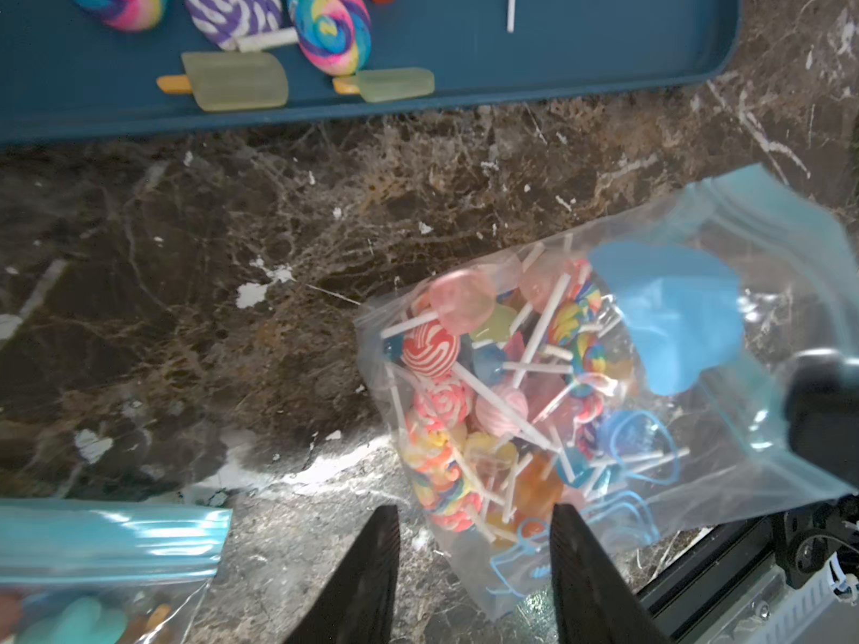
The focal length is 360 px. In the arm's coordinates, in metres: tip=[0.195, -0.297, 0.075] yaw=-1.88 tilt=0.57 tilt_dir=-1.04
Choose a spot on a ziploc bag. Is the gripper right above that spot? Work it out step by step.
Ziploc bag: pixel (75, 571)
Spot straight below the gripper: (415, 441)
Error right in the picture ~ -0.105 m
Error up in the picture ~ -0.018 m
Picture right, in the arm's axes = (cos(yaw), sin(yaw)) = (cos(-1.88), sin(-1.88)) = (-0.304, -0.953)
Picture up, in the arm's axes = (-sin(yaw), cos(yaw)) = (0.953, -0.304)
Move = error right * picture right + error up * picture up = -0.105 * (-0.304, -0.953) + (-0.018) * (0.953, -0.304) = (0.015, 0.106) m
Goal = tip + move = (0.195, -0.297) + (0.015, 0.106) = (0.210, -0.191) m
Distance to move = sqrt(0.015**2 + 0.106**2) = 0.107 m
Lined up (within 0.02 m)? 0.107 >= 0.02, so no
